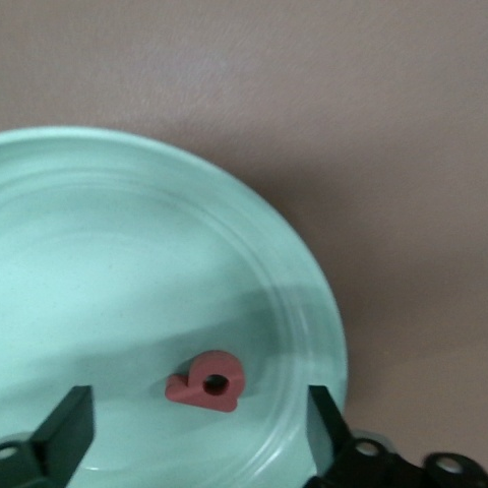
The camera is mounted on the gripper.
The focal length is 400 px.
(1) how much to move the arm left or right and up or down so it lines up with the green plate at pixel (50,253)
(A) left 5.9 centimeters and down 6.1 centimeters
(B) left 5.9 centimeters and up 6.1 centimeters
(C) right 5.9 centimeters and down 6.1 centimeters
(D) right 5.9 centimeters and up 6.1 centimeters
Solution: B
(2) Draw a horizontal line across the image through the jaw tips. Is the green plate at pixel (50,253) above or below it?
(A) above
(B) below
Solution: A
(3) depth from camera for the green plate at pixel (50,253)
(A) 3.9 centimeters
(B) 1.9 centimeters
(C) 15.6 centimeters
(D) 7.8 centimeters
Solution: C
